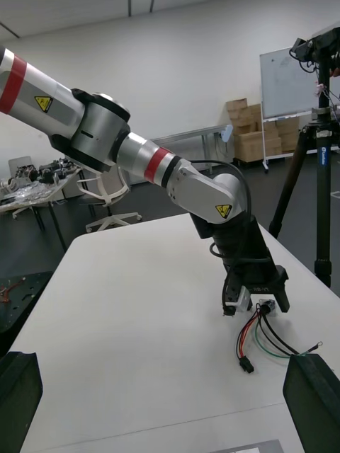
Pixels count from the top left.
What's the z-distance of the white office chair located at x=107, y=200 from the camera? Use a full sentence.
The z-distance from the camera to the white office chair located at x=107, y=200 is 302.1 centimeters.
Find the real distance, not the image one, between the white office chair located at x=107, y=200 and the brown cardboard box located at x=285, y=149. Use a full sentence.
The distance separating the white office chair located at x=107, y=200 and the brown cardboard box located at x=285, y=149 is roughly 317.5 centimeters.
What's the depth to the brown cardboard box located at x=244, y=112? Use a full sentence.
The brown cardboard box located at x=244, y=112 has a depth from the camera of 456.1 centimeters.
